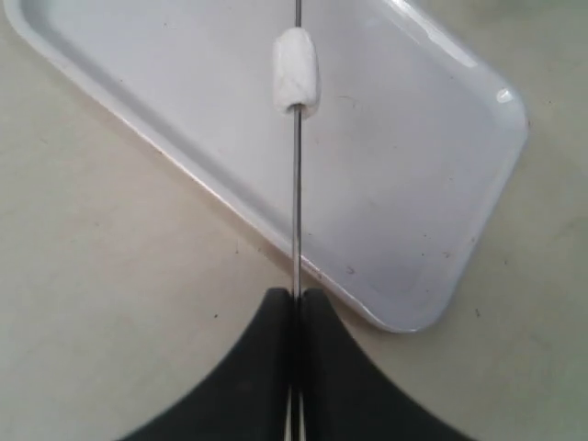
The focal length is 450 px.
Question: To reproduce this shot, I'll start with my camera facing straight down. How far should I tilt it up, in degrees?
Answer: 27

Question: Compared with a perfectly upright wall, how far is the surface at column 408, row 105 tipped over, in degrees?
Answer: 89

